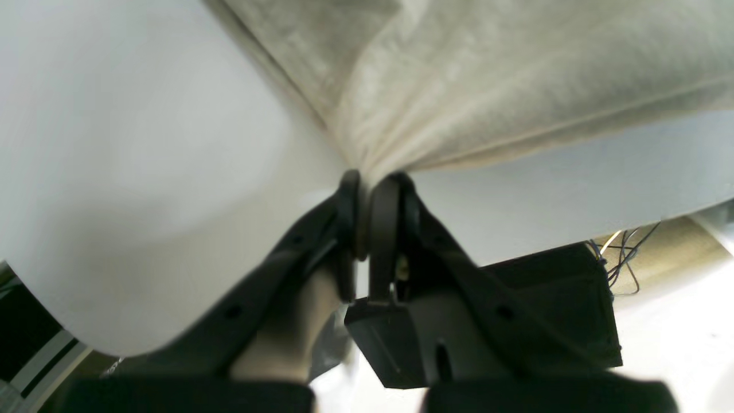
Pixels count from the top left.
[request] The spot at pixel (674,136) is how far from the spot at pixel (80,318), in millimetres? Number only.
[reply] 434
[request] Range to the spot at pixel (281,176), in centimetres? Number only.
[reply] 16.8
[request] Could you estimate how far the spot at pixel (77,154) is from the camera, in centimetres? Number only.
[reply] 19.0
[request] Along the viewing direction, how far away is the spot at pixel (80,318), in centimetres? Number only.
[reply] 27.7
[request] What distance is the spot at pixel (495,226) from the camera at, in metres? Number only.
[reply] 0.156
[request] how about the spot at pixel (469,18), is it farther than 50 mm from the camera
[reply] yes
